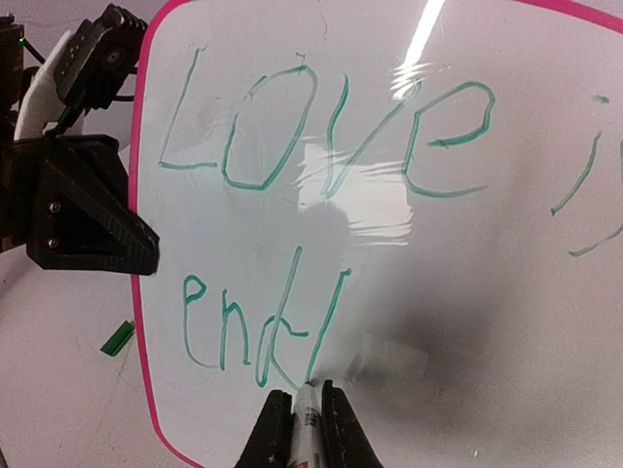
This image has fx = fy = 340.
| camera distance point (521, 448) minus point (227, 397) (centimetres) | -5.1 |
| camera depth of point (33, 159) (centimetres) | 12.6 |
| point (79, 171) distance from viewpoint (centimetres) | 14.0 |
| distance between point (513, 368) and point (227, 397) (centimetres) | 13.2 |
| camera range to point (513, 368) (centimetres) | 10.0 |
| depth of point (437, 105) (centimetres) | 9.4 |
